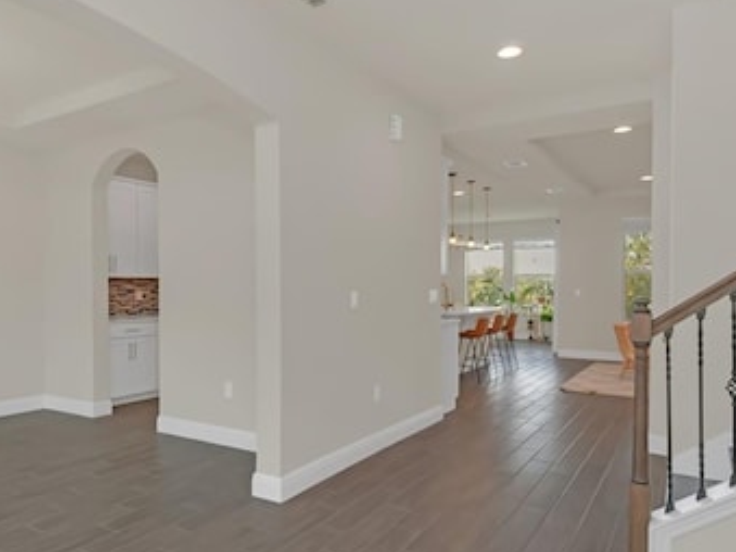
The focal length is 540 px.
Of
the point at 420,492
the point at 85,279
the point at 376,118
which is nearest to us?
the point at 420,492

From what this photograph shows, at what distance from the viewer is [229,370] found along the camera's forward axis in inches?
173

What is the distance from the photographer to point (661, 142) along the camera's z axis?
442cm

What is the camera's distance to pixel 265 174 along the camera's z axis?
3.34m

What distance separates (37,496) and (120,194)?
362 centimetres

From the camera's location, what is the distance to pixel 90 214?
5145 millimetres

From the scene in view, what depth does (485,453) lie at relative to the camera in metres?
4.33

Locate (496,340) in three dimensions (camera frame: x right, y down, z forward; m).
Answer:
(2.42, 1.30, 11.05)

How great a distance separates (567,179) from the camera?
8.72 m

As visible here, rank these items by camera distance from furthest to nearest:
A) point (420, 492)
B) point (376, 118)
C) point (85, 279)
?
1. point (85, 279)
2. point (376, 118)
3. point (420, 492)

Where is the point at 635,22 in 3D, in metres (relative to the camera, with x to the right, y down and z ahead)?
(1.60, -1.55, 3.66)

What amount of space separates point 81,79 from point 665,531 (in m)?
4.60

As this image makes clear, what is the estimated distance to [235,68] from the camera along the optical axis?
9.70ft

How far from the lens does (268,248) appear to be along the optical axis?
3319mm

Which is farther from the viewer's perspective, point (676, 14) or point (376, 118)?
point (376, 118)

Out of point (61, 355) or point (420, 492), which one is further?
point (61, 355)

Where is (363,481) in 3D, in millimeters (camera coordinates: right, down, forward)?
(-60, 1398, 3622)

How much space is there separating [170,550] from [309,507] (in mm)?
884

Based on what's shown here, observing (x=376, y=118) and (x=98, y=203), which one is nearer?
(x=376, y=118)

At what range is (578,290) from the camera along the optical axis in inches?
416

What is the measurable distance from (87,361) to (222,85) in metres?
3.58

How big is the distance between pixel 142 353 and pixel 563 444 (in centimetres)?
437

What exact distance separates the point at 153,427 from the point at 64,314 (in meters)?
1.65
